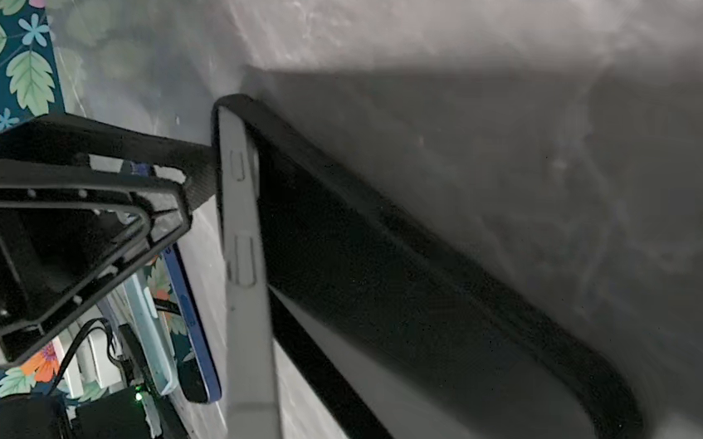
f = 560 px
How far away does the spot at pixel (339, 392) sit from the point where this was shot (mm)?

171

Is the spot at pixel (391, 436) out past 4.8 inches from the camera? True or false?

true

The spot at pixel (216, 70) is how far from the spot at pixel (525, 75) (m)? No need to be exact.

0.13

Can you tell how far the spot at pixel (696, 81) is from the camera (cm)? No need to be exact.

8

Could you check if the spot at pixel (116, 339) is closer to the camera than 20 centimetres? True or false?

false

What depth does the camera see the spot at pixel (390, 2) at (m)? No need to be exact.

0.12

